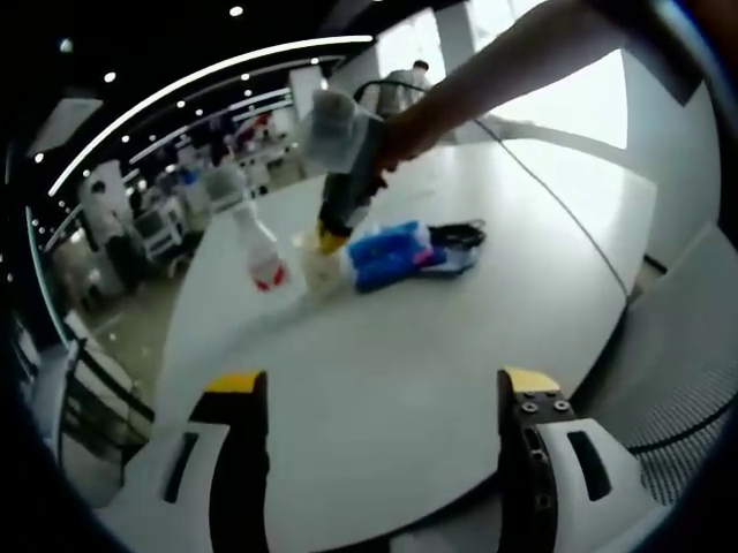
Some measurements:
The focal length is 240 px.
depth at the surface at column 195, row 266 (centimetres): 54.2
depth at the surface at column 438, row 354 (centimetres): 26.2
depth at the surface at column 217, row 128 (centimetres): 210.1
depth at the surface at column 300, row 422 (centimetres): 21.3
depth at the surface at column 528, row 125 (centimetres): 184.8
